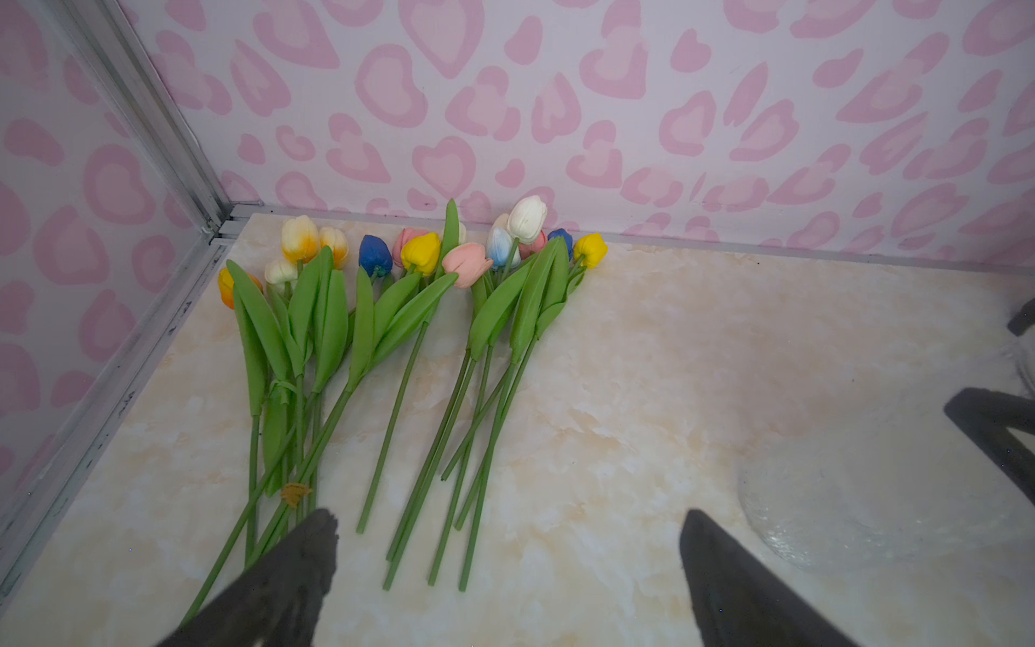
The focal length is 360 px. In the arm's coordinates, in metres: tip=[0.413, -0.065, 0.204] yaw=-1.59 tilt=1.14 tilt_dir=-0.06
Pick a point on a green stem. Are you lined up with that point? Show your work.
Green stem: at (368, 506)
Spot straight below the gripper: (473, 592)
Error right in the picture: about -0.079 m
Error up in the picture: about 0.048 m
Picture right, in the arm's axes = (cos(yaw), sin(yaw)) = (cos(-1.59), sin(-1.59)) = (-0.019, -1.000)
Picture up, in the arm's axes = (-sin(yaw), cos(yaw)) = (1.000, -0.019)
Move = error right * picture right + error up * picture up = -0.079 * (-0.019, -1.000) + 0.048 * (1.000, -0.019) = (0.050, 0.078) m
New position = tip + move = (0.413, -0.065) + (0.050, 0.078) = (0.463, 0.013) m
Distance to move = sqrt(0.050^2 + 0.078^2) = 0.093 m
Lined up (within 0.02 m)? 0.093 >= 0.02, so no
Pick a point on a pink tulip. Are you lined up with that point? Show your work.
Pink tulip: at (465, 261)
Spot straight below the gripper: (473, 592)
Error right in the picture: about -0.019 m
Error up in the picture: about 0.231 m
Picture right, in the arm's axes = (cos(yaw), sin(yaw)) = (cos(-1.59), sin(-1.59)) = (-0.019, -1.000)
Picture up, in the arm's axes = (-sin(yaw), cos(yaw)) = (1.000, -0.019)
Move = error right * picture right + error up * picture up = -0.019 * (-0.019, -1.000) + 0.231 * (1.000, -0.019) = (0.231, 0.015) m
New position = tip + move = (0.413, -0.065) + (0.231, 0.015) = (0.644, -0.050) m
Distance to move = sqrt(0.231^2 + 0.015^2) = 0.231 m
Lined up (within 0.02 m)? 0.231 >= 0.02, so no
